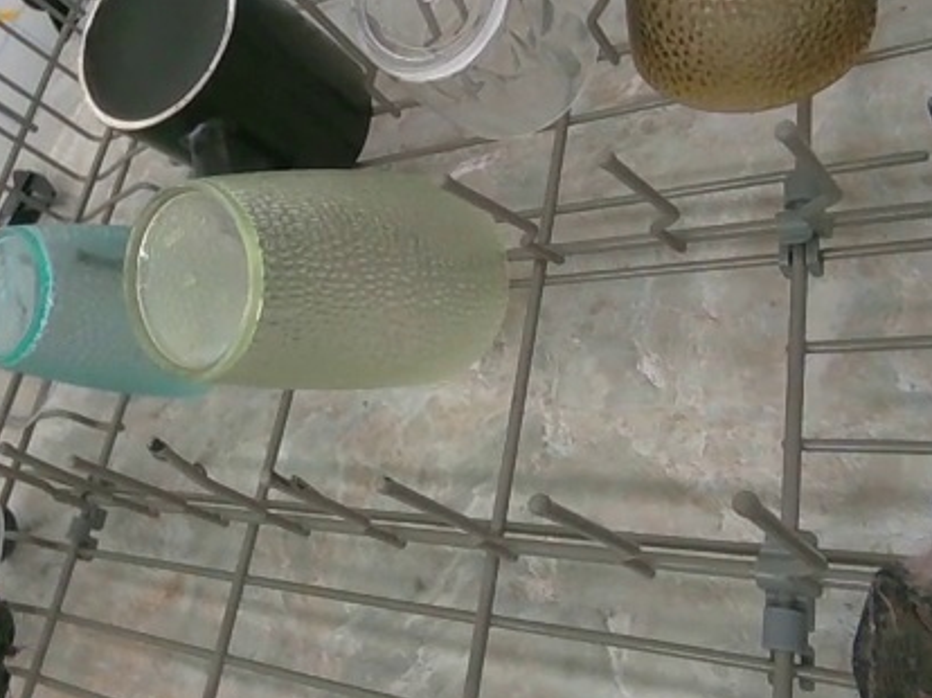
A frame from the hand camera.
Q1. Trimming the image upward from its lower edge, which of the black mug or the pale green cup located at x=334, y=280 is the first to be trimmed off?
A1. the pale green cup

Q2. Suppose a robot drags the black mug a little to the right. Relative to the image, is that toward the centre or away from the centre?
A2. toward the centre

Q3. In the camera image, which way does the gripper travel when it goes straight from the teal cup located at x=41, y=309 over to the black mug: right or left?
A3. right

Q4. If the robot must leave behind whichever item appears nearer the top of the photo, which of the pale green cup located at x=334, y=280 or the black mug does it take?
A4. the pale green cup

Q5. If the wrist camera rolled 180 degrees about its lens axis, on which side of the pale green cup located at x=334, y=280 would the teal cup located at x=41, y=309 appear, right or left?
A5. right

